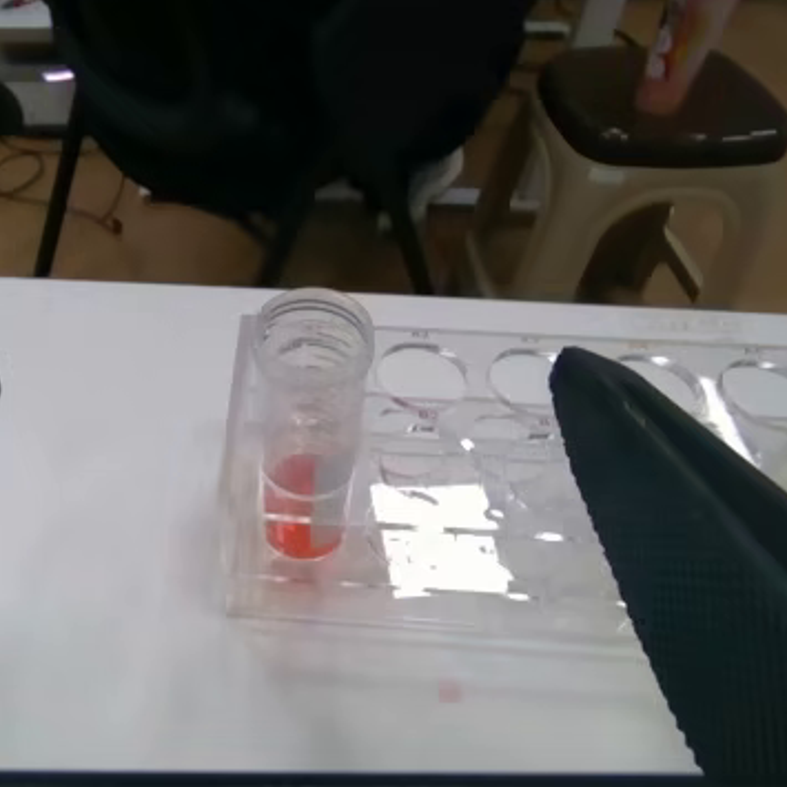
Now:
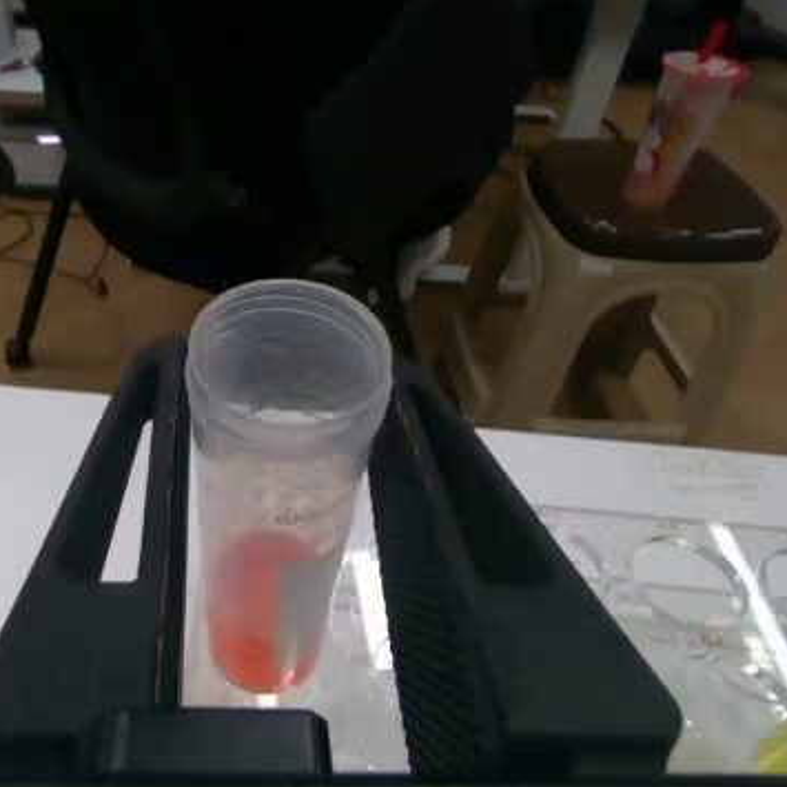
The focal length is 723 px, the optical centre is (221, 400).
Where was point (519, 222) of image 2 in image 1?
[530, 140]
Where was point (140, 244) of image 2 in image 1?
[153, 172]
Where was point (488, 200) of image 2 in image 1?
[499, 120]
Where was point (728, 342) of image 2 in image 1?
[739, 248]
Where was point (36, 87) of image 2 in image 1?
[42, 22]
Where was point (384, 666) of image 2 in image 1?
[393, 494]
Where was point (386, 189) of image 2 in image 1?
[394, 103]
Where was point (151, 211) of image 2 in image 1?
[163, 137]
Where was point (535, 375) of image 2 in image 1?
[546, 289]
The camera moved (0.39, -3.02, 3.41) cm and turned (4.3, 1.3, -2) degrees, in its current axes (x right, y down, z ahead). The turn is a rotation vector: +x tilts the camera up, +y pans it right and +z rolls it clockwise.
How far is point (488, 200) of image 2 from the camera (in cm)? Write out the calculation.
Match in image 1: (499, 120)
Lens distortion: small
With the camera's turn undone = (499, 120) rotated by (-4.3, -1.3, 2) degrees = (482, 192)
Disparity in y = 192 - 200 = -8 px, too small to triangulate
Estimated depth ≈ 188.2 cm
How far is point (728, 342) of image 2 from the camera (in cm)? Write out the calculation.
Match in image 1: (739, 248)
Lens distortion: small
With the camera's turn undone = (739, 248) rotated by (-4.3, -1.3, 2) degrees = (713, 323)
Disparity in y = 323 - 342 = -19 px
Pixels from centre = 323 - 400 = -77 px
Depth = (focal length * move down - pixels from centre * move ahead) / disparity = (723 * (-3.02) - (-77) * 3.41) / (-19) = (-2183.46 - (-262.57)) / (-19) = -1920.89 / (-19) = 101.1 cm
